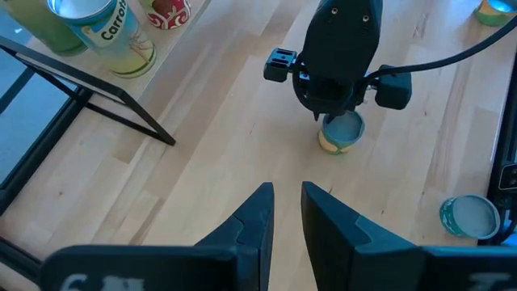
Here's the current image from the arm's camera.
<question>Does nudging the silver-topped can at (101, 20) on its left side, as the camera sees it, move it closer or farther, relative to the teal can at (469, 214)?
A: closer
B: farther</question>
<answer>A</answer>
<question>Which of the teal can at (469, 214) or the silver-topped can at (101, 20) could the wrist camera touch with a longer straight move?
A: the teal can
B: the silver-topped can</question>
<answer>A</answer>
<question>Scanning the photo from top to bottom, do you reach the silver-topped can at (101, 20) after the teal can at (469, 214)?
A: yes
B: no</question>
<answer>B</answer>
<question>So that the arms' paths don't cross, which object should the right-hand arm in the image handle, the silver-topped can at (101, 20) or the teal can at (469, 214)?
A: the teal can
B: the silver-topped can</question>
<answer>A</answer>
